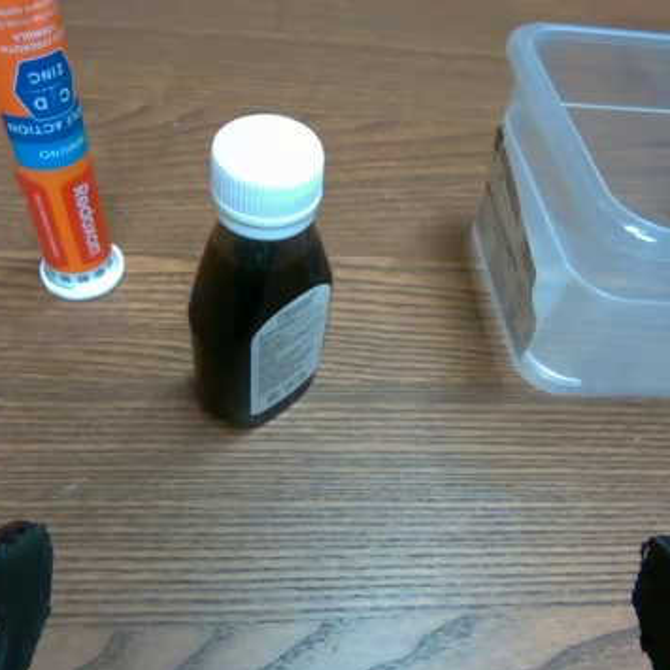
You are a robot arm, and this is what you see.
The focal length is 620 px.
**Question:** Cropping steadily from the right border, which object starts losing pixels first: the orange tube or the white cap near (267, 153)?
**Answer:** the white cap

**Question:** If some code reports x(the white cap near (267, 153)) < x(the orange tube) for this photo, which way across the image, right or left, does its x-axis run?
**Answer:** left

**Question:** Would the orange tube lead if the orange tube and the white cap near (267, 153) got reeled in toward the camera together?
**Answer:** no

